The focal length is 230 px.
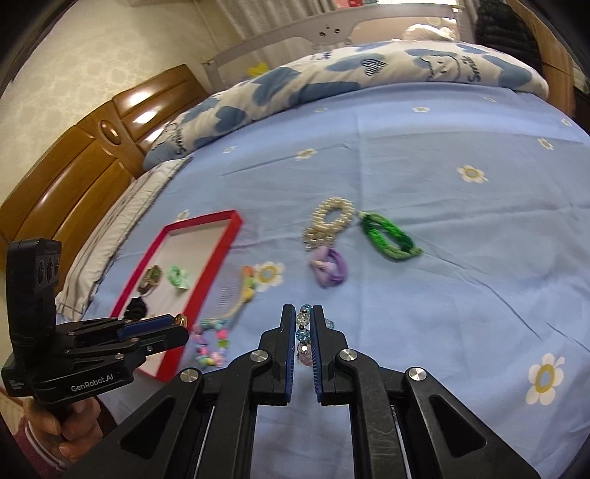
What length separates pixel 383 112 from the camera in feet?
1.589

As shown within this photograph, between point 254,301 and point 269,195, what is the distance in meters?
0.216

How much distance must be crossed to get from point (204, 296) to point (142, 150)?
3.893 ft

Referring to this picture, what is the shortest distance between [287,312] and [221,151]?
2.448ft

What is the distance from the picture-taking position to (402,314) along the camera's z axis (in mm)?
187

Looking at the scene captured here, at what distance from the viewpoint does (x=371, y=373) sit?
0.063 meters

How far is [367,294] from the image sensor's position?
21.4cm

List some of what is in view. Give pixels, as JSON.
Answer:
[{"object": "beaded bracelet", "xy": [303, 334]}]

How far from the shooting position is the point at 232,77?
1.302 metres

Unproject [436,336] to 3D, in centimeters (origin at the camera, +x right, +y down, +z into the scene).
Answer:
(11.8, 7.2, 16.1)

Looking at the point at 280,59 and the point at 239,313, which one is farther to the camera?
the point at 280,59

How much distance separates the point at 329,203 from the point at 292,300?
0.487 feet

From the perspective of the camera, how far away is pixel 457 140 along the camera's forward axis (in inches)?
12.56

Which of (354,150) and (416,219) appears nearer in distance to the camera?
(416,219)

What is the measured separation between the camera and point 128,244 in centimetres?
53.8

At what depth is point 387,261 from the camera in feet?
0.758

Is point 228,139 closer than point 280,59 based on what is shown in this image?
Yes

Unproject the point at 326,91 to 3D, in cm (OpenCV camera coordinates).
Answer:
(9.6, -58.2, 66.3)
